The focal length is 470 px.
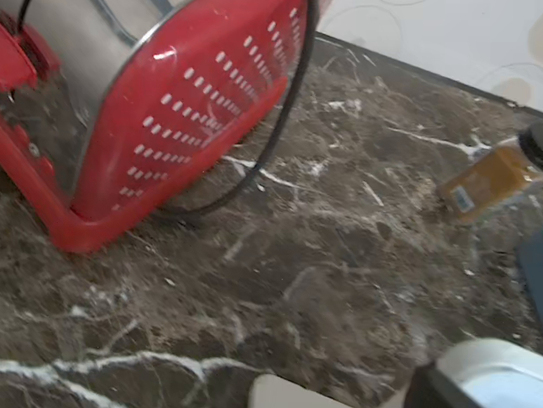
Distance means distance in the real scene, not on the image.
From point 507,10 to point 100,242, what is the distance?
543 mm

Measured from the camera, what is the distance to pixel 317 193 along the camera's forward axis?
456 millimetres

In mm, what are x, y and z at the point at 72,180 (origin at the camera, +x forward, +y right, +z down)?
(270, -121, -12)

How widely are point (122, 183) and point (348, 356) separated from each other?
219mm

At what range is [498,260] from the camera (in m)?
0.52

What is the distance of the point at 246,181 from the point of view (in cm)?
37.5

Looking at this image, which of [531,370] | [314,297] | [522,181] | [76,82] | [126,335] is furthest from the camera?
[522,181]

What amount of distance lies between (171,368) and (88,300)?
0.230 feet

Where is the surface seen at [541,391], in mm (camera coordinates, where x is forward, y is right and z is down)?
(171, 77, 50)

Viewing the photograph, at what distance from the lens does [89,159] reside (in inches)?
9.76

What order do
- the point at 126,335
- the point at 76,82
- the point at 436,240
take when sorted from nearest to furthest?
the point at 76,82 < the point at 126,335 < the point at 436,240

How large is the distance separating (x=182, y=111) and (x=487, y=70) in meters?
0.55

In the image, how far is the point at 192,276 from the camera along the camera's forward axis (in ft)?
1.19

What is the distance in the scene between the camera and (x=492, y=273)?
50.7 cm

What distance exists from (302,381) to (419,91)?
369 mm

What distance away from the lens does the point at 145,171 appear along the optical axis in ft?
0.95

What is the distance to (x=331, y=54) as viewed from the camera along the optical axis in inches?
22.16

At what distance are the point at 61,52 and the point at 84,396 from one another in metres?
0.20

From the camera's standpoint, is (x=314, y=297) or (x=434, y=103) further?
(x=434, y=103)

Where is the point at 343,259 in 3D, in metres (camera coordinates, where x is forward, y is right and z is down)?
(0.435, 0.055, 0.041)

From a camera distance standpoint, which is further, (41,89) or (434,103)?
(434,103)

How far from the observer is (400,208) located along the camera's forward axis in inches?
19.42
